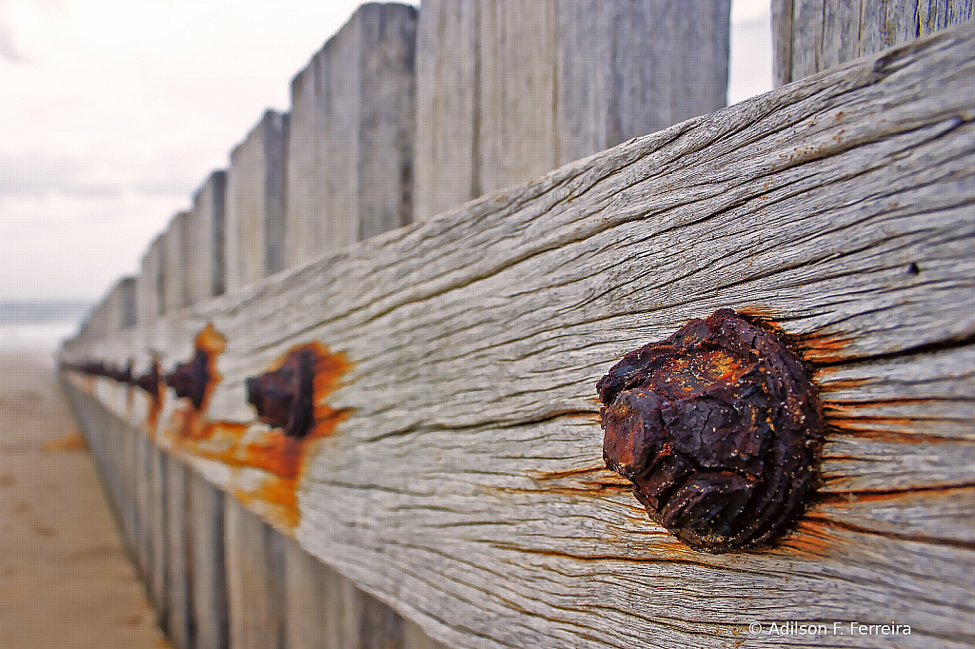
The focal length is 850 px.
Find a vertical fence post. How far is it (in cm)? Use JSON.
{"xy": [254, 204], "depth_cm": 83.3}
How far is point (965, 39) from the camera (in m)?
0.348
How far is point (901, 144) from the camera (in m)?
0.361
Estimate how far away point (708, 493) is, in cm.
38.7
